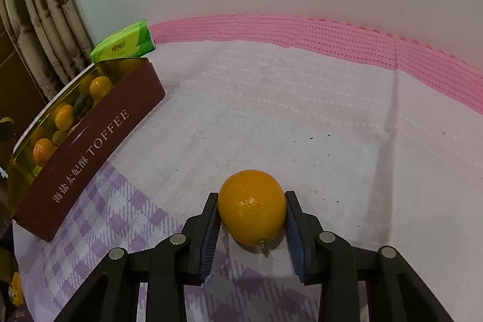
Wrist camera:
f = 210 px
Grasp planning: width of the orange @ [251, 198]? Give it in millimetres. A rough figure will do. 34
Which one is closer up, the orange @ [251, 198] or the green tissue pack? orange
